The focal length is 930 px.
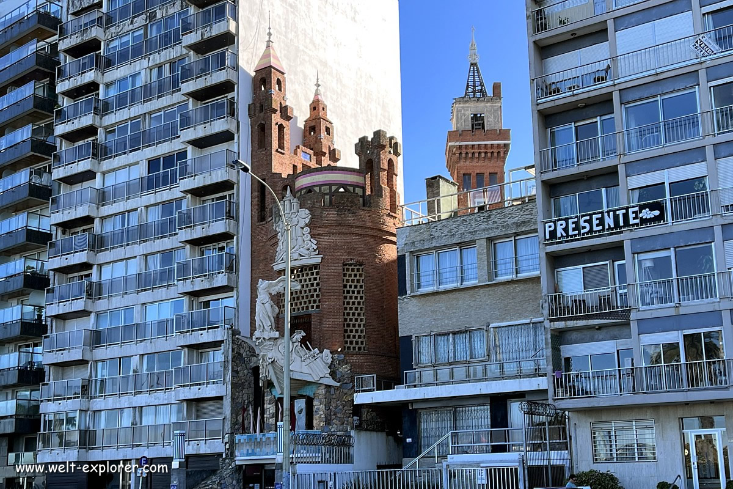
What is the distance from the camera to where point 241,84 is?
51.6 meters

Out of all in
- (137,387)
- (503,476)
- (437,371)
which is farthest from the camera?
(137,387)

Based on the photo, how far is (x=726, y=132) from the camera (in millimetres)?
32938

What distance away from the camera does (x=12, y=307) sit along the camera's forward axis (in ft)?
201

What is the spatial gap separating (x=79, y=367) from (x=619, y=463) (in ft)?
116

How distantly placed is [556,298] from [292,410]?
16480 millimetres

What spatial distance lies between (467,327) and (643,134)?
37.4ft

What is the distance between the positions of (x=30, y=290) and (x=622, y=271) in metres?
41.2

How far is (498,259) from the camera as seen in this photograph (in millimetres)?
40719

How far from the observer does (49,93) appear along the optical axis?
6288 centimetres

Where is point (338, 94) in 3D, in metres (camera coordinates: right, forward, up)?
(-1.81, 59.16, 9.57)

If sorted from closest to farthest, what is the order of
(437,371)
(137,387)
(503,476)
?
(503,476), (437,371), (137,387)

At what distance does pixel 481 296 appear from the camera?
40750 millimetres

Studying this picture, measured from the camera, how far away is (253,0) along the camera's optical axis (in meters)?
54.1

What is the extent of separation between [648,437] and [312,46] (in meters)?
34.4

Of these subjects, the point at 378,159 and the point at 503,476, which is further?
the point at 378,159

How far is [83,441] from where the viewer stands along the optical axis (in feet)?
174

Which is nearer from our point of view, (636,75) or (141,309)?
(636,75)

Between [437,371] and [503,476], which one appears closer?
[503,476]

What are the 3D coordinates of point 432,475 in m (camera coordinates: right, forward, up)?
(2.54, 35.53, -8.87)

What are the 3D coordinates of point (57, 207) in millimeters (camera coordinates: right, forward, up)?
(-19620, 58875, 2348)

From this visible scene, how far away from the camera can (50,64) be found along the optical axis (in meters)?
62.8

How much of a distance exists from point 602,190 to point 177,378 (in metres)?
25.2
